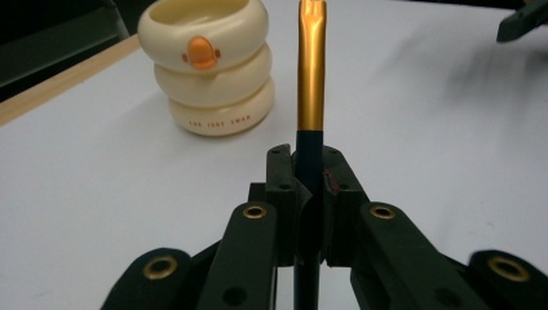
Of the pen at (310, 71) and the cup at (208, 63), the camera is closer to the pen.
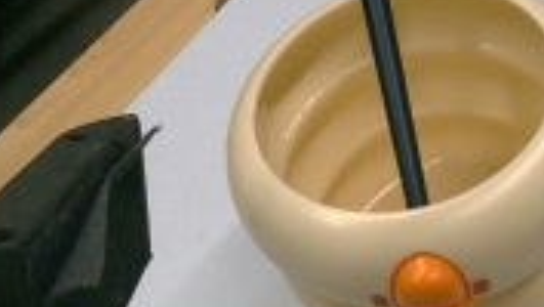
Of the brush at (385, 35) and the cup at (333, 240), the camera is closer to the cup.
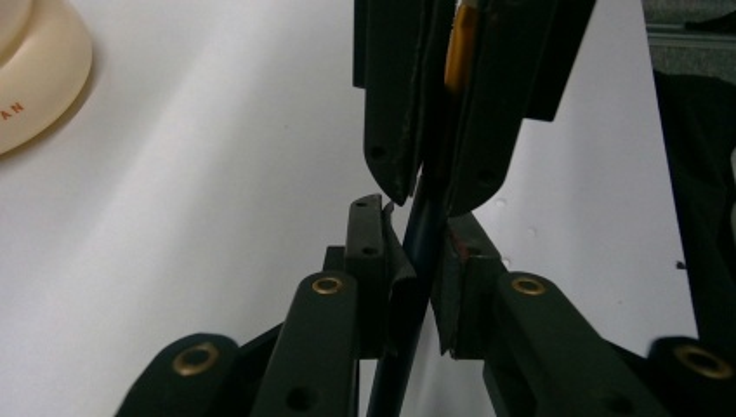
Of pixel (332, 301) and pixel (282, 185), the camera is closer to pixel (332, 301).
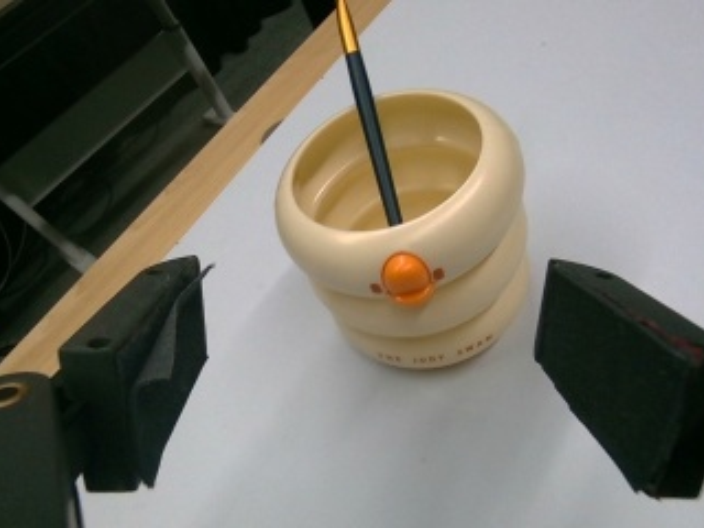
Of pixel (361, 124) and the cream ringed pen holder at (412, 236), the camera is closer to the cream ringed pen holder at (412, 236).
